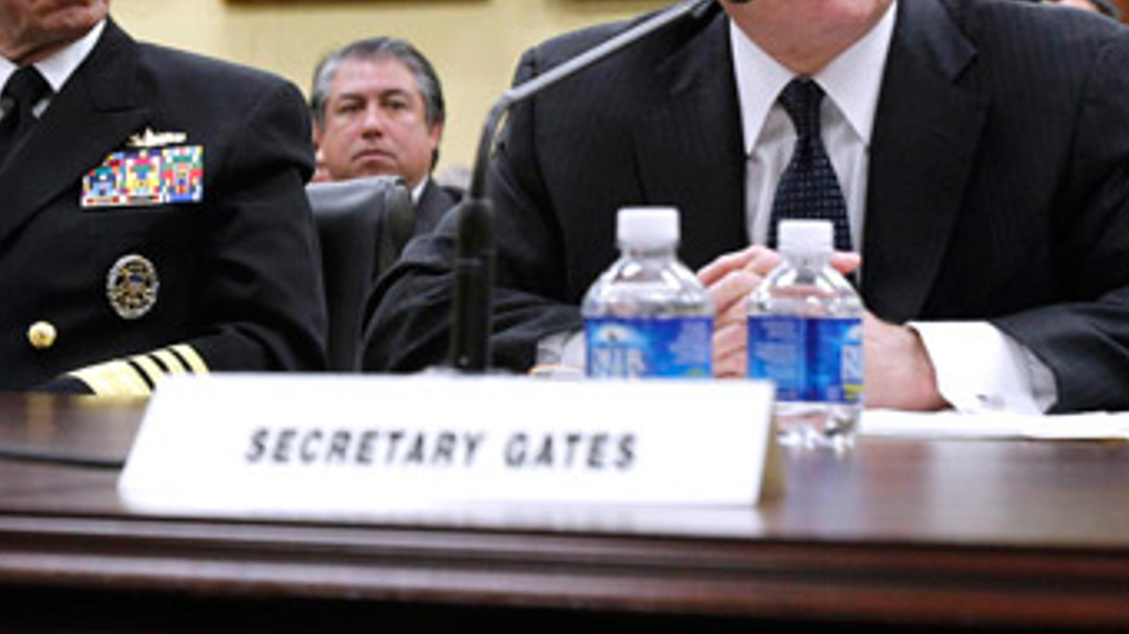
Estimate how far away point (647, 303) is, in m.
1.528
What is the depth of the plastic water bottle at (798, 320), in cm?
155.6
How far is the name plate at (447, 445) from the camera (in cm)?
110.5
